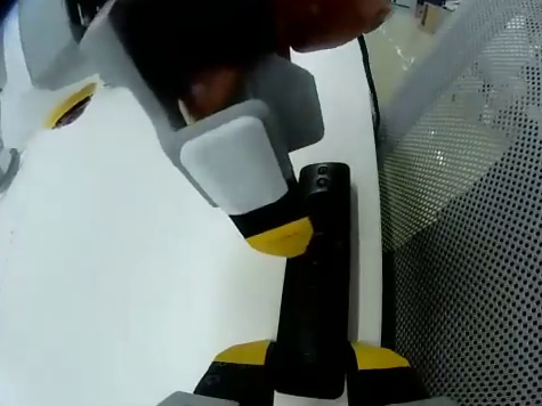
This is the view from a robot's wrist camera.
I'd like the distance from the camera to the slim black remote at (317,271). Answer in a sentence. The range from the camera to the slim black remote at (317,271) is 120mm.
Quick one: the surface at (346,94) or the surface at (232,303), which is farther out from the camera? Answer in a sentence. Out of the surface at (232,303) and the surface at (346,94), the one further from the camera is the surface at (346,94).
Judge whether the surface at (223,132) lies more than 90mm away from the camera. No.
